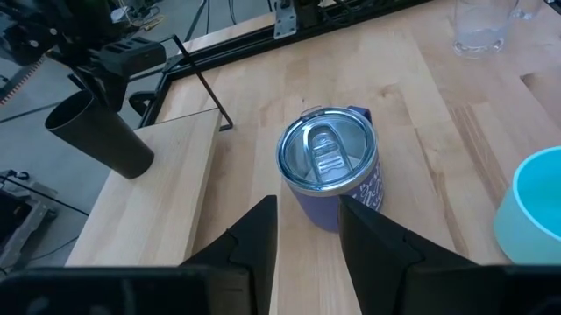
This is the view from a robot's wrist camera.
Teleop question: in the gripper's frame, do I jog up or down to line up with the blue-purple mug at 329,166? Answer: down
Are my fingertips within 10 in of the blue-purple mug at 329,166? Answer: yes
